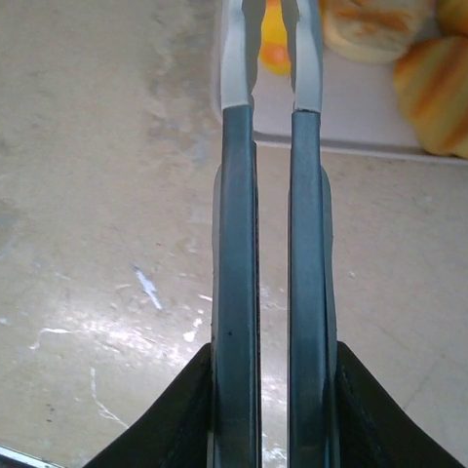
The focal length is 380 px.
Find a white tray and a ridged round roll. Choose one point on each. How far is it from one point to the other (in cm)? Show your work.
White tray: pixel (362, 121), depth ≈ 26.0 cm
Ridged round roll: pixel (466, 97), depth ≈ 21.2 cm
Difference across the image ≈ 4.7 cm
Depth difference = 26.0 - 21.2 = 4.8 cm
Distance = √(difference across the image² + depth difference²) = √(4.7² + 4.8²) = 6.7 cm
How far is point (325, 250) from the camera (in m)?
0.084
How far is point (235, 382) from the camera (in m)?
0.076
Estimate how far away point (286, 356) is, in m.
0.273
